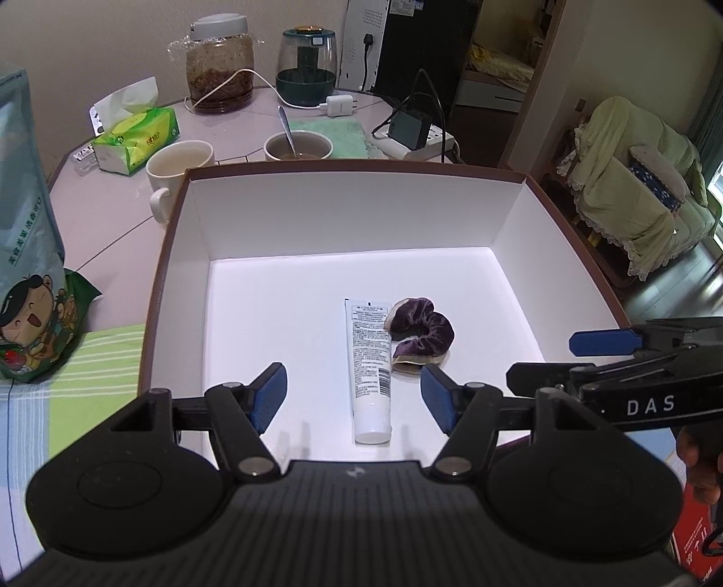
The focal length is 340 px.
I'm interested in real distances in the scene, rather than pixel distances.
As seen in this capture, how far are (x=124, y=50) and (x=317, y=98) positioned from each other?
0.732 metres

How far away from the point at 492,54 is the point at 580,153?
2141 mm

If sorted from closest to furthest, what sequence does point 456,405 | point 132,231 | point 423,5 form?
1. point 456,405
2. point 132,231
3. point 423,5

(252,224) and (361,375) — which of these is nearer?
(361,375)

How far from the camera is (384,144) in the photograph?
1.619 ft

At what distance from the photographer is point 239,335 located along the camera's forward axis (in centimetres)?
28.8

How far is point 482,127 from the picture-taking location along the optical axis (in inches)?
98.70

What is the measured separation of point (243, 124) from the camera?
0.550 m

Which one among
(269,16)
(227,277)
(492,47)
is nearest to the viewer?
(227,277)

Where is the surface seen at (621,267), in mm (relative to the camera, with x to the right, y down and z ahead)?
(1537, -117, 1495)

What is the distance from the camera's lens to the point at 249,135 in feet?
1.718

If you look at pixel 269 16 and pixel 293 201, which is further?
pixel 269 16

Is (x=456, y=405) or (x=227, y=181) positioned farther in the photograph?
(x=227, y=181)

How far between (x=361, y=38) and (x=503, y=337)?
93.6 centimetres

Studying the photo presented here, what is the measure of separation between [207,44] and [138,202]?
0.338 meters

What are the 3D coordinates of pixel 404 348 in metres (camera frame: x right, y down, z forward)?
(0.040, 0.049, 0.270)

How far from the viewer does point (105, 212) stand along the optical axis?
37.4 centimetres

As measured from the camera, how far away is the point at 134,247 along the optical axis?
13.43 inches

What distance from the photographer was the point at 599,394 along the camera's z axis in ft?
0.347

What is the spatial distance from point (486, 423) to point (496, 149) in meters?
2.659

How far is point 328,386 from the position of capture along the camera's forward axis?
27.2 cm

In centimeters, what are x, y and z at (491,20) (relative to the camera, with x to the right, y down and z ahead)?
(157.7, -308.8, 272.6)

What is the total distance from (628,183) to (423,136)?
1.556m
